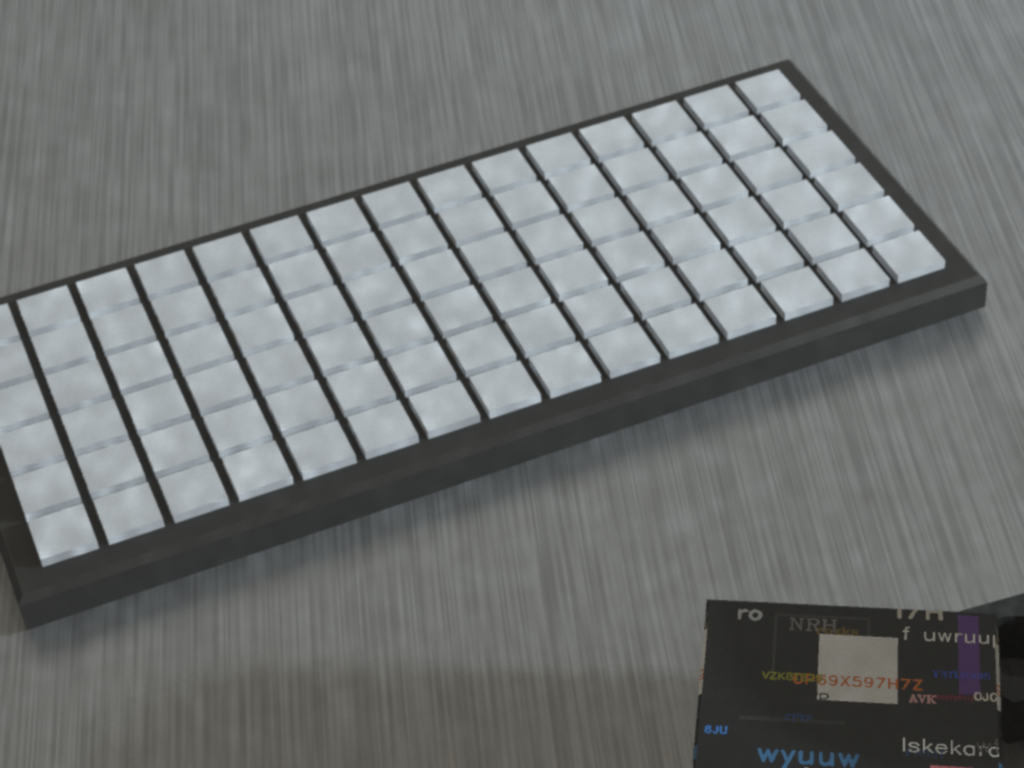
Q1. How far does the keyboard at (444, 331) sit from the surface at (597, 298)?
A1. 0.048 metres

Q2. Of the two, the surface at (879, 354) and the surface at (1014, 639), which one is farther back?
A2. the surface at (879, 354)

Q3. What is the distance between the camera and the keyboard at (444, 331)?
A3. 0.690 metres

Q4. Which is farther out, the surface at (698, 620) or the surface at (32, 233)?
A4. the surface at (32, 233)

Q5. Tell me how far into the scene the surface at (776, 194) sits, measured from the camera.
A5. 0.726 metres

